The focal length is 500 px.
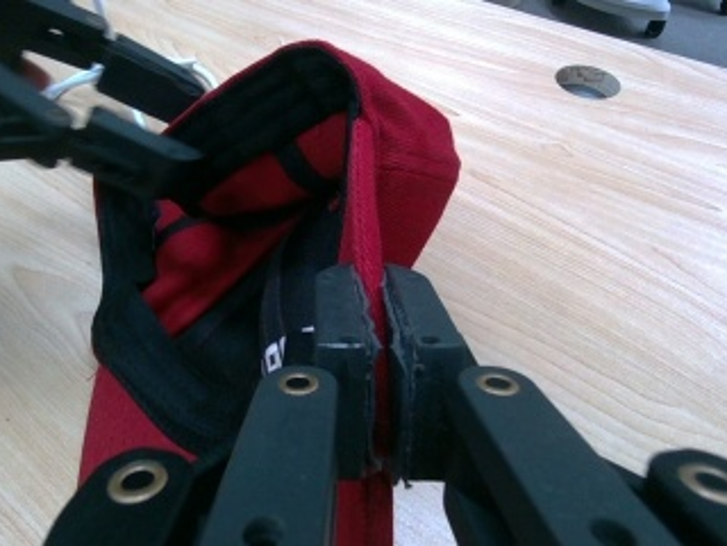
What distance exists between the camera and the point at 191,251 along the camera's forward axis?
246 mm

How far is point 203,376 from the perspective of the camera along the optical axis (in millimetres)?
223

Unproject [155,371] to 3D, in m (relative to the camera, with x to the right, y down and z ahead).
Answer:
(-0.097, 0.046, 0.222)

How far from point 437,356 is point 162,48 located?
17.31 inches

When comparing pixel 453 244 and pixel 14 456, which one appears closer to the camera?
pixel 14 456

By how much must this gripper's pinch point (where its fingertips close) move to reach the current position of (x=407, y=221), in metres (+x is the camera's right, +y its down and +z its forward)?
(0.016, -0.025, 0.070)

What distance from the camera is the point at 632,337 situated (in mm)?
259

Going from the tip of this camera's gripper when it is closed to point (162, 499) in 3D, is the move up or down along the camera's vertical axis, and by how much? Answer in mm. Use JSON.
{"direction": "down", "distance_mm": 19}

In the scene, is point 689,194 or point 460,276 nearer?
point 460,276

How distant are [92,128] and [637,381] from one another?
0.835 feet

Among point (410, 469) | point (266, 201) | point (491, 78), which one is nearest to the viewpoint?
point (410, 469)

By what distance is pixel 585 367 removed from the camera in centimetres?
24.7

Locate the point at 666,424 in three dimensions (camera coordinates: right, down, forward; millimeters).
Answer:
(135, 68, 231)

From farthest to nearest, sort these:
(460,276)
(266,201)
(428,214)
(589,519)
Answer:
(460,276), (266,201), (428,214), (589,519)

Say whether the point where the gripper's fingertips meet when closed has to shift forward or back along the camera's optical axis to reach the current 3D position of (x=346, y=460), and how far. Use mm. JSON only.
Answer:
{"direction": "back", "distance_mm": 36}

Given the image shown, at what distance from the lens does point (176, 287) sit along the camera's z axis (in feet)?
0.798

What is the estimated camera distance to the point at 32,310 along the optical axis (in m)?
0.248

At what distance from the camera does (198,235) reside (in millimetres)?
246

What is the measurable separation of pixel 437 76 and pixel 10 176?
32.4 cm

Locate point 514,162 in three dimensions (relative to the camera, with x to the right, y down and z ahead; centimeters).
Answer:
(10.1, -7.4, 34.1)

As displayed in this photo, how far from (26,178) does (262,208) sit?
0.199 m

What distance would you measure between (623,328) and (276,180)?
190 mm

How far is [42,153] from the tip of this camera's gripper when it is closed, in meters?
0.113

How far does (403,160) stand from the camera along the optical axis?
0.550ft

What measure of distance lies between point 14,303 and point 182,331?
10.0 centimetres

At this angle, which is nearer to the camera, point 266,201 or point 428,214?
point 428,214

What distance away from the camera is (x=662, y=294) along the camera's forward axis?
278 millimetres
